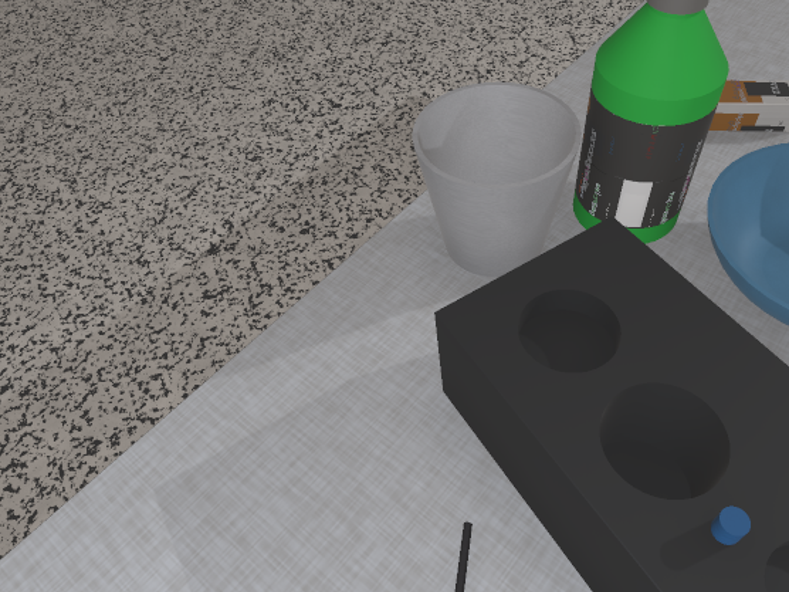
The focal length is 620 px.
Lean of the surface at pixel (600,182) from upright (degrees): 0°
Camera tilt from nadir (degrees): 39°
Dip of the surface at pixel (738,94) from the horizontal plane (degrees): 0°
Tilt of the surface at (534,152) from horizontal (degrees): 80°
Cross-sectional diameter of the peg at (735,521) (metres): 0.010 m
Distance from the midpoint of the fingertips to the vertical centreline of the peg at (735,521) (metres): 0.095 m
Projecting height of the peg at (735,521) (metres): 0.010 m
